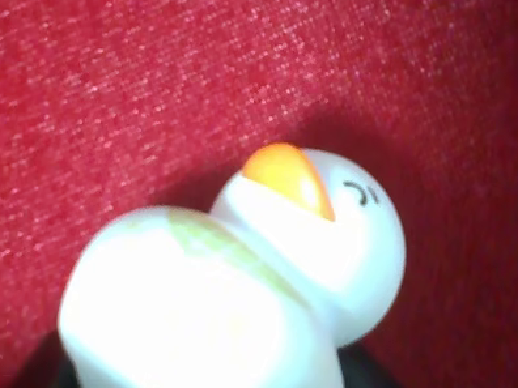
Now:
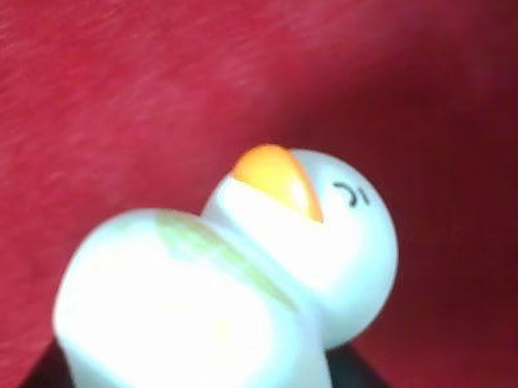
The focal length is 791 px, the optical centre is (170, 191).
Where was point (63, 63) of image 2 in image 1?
[371, 93]
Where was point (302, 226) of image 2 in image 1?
moved
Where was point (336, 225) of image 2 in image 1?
moved
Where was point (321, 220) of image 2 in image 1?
moved
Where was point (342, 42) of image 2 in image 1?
out of view
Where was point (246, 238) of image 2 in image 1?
moved
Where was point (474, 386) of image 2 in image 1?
out of view
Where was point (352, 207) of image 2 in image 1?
moved
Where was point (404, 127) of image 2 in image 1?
out of view
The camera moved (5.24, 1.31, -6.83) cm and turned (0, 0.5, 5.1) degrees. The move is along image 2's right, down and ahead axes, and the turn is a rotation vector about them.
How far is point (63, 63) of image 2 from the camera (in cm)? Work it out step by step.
In image 1: (371, 93)
Lens distortion: small
With the camera's turn undone = (371, 93) rotated by (0, -0.5, -5.1) degrees = (354, 76)
Parallax in x = 354 - 63 = 291 px
Pixels from centre = 354 - 170 = 184 px
Depth = (focal length × move right - pixels from centre × move ahead) / parallax = (791 × 5.24 - 184 × (-6.83)) / 291 = (4144.84 - (-1256.72)) / 291 = 5401.56 / 291 = 18.6 cm
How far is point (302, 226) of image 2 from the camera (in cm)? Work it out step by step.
In image 1: it moved, so can't triangulate
Depth ≈ 10.0 cm
